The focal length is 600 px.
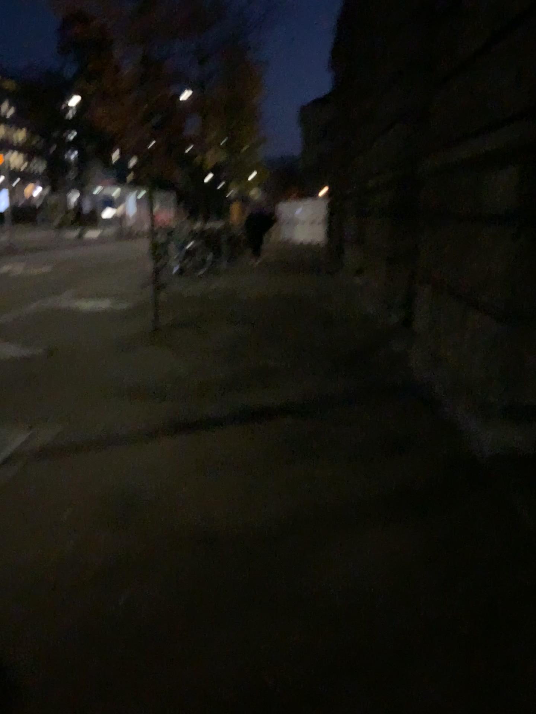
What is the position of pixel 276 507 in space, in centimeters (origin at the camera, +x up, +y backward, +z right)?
(-73, -274, 4)

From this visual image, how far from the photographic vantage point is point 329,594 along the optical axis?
2127 millimetres

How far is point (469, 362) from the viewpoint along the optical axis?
3.71m

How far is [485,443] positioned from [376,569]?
1444 mm

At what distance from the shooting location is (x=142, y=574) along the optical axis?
2217 millimetres

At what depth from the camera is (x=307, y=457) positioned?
3.32 metres

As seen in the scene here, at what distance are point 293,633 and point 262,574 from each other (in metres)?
0.33

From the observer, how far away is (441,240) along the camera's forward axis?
453 cm

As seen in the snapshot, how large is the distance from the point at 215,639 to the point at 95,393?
9.38 ft

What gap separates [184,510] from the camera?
2.70m

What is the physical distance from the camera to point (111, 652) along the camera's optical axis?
182cm

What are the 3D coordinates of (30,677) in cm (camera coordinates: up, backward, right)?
(-95, -172, -68)

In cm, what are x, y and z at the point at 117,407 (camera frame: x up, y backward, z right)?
(-40, -413, -103)

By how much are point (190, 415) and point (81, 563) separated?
174 centimetres

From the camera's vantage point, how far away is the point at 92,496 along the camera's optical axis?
2830 mm

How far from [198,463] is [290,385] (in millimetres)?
1584

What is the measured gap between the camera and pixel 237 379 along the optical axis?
4.80 m
